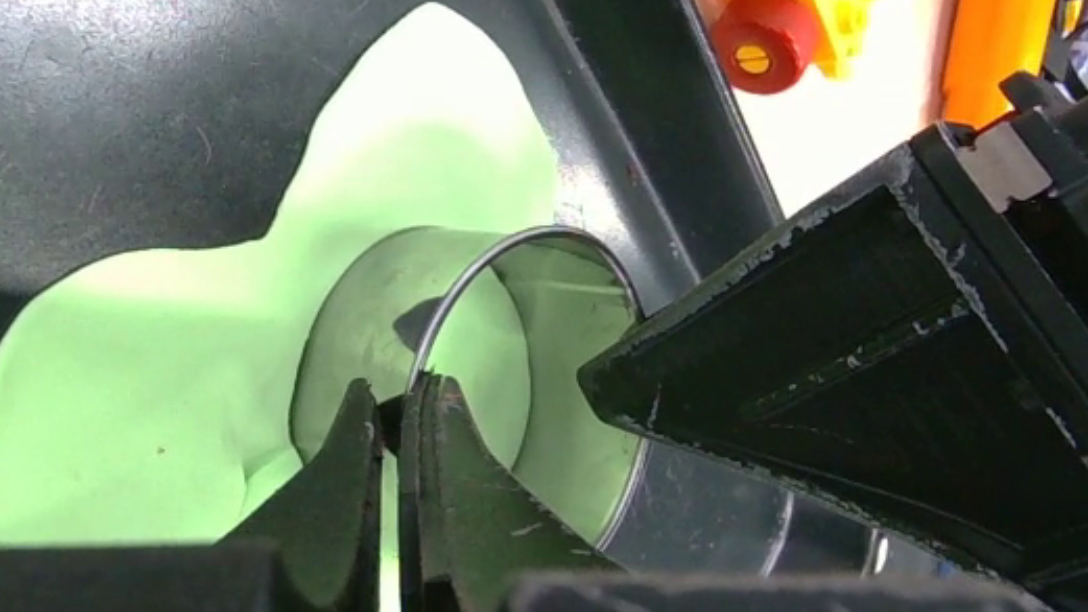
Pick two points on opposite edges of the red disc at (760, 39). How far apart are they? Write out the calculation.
Physical size ≈ 2.6 cm
Edge pixels: (723, 14), (804, 69)
Apparent size = √((804 − 723)² + (69 − 14)²) = 98 px
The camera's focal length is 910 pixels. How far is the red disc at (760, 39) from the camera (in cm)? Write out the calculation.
Depth = focal length × physical size ÷ apparent size = 910 × 2.6 ÷ 98 = 24.1 cm
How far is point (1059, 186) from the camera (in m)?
0.107
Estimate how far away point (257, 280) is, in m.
0.164
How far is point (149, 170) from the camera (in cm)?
15.0
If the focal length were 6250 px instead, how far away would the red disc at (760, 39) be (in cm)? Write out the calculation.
Depth = focal length × physical size ÷ apparent size = 6250 × 2.6 ÷ 98 = 165.8 cm
